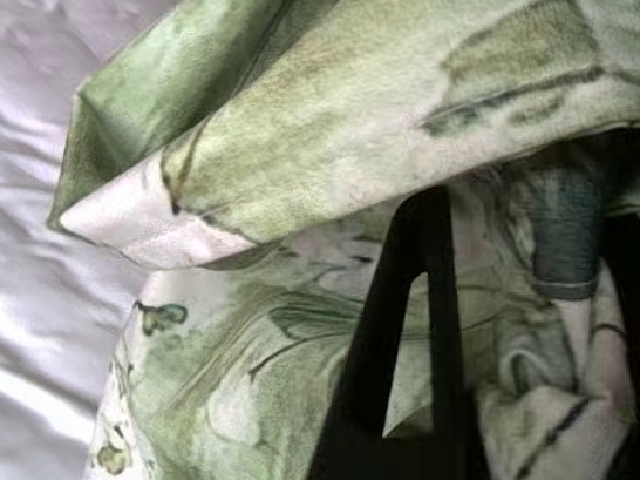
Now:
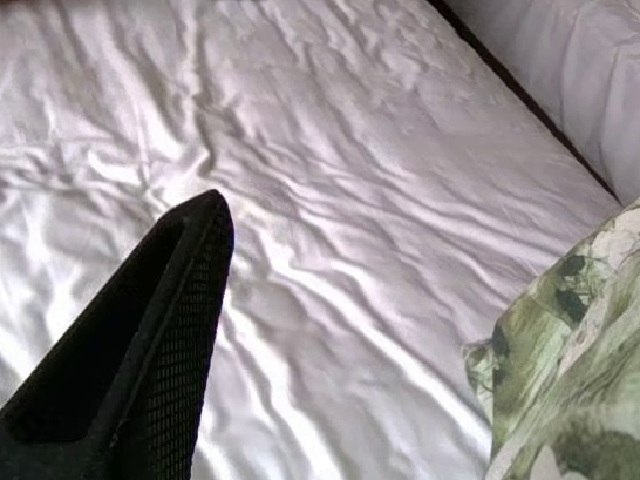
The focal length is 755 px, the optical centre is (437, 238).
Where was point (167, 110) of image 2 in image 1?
out of view
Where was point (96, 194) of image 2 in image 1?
out of view
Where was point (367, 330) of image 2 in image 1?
out of view
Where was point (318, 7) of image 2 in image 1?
out of view
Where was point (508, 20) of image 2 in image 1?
out of view
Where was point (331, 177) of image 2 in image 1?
out of view
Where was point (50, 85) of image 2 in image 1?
out of view
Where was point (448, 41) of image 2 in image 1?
out of view
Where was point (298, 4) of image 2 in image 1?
out of view
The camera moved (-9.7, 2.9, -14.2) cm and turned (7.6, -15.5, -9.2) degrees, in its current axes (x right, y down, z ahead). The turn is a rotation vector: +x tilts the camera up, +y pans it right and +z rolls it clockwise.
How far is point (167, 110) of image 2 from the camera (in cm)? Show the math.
Match in image 1: out of view, so can't triangulate
Depth ≈ 74.6 cm
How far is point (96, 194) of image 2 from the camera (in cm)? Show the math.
Match in image 1: out of view, so can't triangulate
Depth ≈ 62.4 cm
